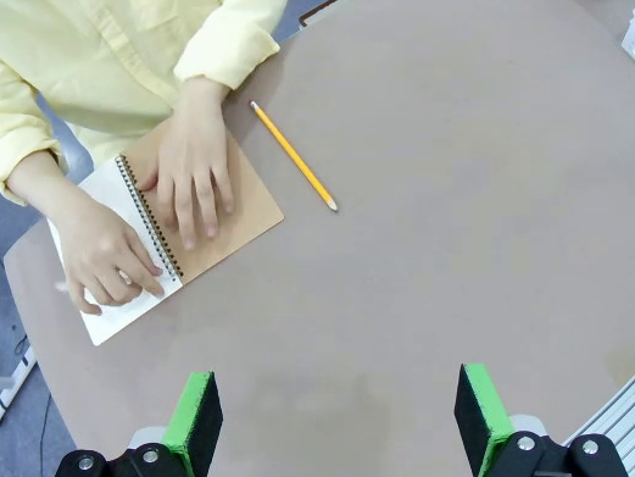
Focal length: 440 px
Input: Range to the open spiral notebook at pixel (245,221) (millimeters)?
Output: I'd say 496 millimeters.
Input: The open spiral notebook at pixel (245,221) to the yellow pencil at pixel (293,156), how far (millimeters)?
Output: They're about 92 millimeters apart.
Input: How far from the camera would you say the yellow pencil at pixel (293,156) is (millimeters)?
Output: It's about 502 millimeters away.
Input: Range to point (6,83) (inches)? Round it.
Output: 17 inches.
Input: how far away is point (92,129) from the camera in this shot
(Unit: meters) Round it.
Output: Roughly 0.62 meters.
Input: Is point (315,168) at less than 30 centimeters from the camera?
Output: No
